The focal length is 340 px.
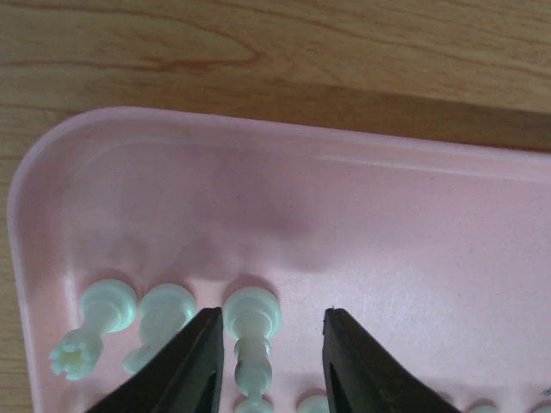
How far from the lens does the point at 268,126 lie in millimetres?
87

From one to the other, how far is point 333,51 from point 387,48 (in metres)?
0.015

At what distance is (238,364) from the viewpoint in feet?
0.290

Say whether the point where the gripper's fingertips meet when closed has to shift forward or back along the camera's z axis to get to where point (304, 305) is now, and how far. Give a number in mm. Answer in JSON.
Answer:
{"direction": "forward", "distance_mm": 19}

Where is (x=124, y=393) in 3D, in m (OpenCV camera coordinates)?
(-0.024, 0.030, 0.053)

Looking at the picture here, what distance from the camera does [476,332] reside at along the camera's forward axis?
0.122 m

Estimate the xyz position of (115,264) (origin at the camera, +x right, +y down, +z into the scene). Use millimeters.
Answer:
(-49, 18, 106)

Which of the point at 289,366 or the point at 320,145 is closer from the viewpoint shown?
the point at 320,145

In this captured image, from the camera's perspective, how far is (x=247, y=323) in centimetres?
10.2

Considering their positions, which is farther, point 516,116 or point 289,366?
point 289,366

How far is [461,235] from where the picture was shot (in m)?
0.109

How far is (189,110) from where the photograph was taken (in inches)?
3.73

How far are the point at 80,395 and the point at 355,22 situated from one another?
15.2 cm

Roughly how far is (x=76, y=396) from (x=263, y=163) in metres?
0.108

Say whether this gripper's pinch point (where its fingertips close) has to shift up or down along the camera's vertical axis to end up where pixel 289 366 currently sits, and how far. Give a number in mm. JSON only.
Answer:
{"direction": "down", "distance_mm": 23}

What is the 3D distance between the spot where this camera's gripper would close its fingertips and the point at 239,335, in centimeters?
1.4

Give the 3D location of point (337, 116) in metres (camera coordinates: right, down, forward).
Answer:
(0.019, -0.027, 0.098)

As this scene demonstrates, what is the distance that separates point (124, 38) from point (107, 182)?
4.0 cm

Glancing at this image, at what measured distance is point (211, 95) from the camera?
9.4 cm

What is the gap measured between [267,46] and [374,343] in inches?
3.08

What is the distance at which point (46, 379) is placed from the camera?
0.107m

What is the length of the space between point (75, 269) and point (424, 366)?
12.8 centimetres

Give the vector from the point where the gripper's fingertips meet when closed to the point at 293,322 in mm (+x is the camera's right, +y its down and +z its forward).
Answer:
(6, 5, 21)

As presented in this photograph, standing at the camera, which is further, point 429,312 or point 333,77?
point 429,312

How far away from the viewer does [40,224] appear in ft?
0.313
